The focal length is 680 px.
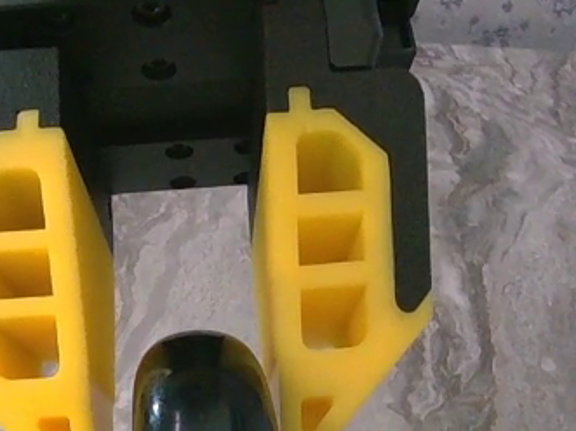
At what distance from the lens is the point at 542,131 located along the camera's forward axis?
0.629m

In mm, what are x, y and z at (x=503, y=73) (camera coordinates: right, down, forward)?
(201, -133, 679)

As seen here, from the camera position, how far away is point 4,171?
0.105m

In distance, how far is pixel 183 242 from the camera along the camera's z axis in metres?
0.496

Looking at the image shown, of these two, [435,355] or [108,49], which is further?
[435,355]

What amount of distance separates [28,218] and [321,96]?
0.175 ft

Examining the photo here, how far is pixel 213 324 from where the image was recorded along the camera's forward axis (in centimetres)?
45.3

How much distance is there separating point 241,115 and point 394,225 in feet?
0.149

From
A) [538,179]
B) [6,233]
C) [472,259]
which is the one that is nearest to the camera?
[6,233]

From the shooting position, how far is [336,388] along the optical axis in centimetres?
10.7

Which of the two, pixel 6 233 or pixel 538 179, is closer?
pixel 6 233

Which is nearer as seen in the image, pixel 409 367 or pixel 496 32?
pixel 409 367

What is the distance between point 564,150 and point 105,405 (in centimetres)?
57.6

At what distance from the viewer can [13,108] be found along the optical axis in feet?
0.351

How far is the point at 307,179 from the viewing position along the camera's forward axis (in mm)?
119

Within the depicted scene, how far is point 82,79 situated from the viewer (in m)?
0.127

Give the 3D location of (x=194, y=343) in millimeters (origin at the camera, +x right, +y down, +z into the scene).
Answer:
(-14, 19, 101)

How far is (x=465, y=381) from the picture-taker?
1.475 feet

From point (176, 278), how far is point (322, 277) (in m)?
0.376

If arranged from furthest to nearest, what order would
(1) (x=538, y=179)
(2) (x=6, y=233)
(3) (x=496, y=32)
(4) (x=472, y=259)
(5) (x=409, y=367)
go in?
1. (3) (x=496, y=32)
2. (1) (x=538, y=179)
3. (4) (x=472, y=259)
4. (5) (x=409, y=367)
5. (2) (x=6, y=233)

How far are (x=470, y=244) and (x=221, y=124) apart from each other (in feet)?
1.365

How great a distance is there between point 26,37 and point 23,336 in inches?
2.07

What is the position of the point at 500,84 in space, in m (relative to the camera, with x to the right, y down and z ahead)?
(0.195, -0.121, 0.668)
